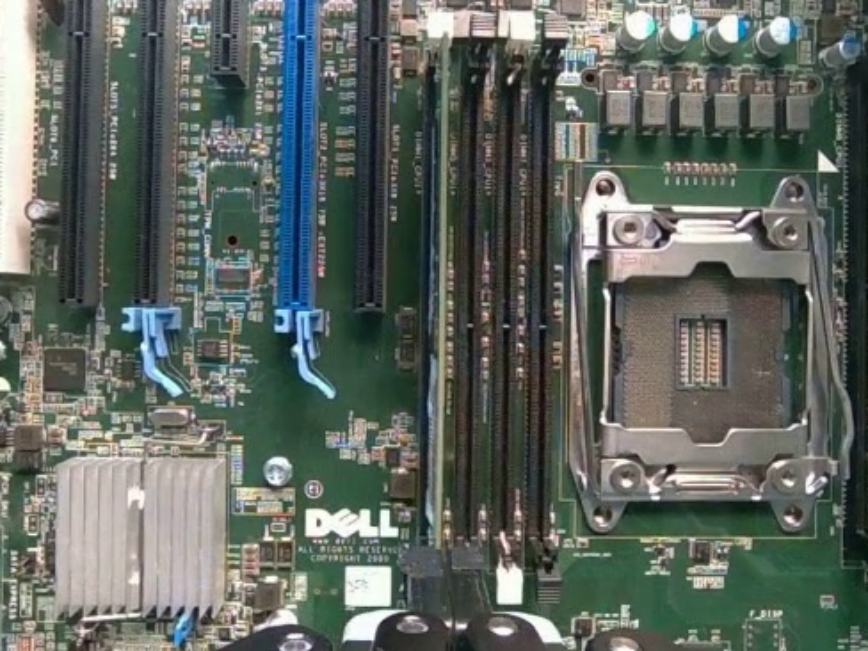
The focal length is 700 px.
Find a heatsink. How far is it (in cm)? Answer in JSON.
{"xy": [139, 523], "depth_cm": 19.4}
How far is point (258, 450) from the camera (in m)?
0.202
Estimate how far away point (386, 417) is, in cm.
20.3
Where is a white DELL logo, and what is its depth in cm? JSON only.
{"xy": [349, 523], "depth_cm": 20.2}
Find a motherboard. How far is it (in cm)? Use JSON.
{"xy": [404, 230], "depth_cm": 20.5}
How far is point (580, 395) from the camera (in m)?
0.202
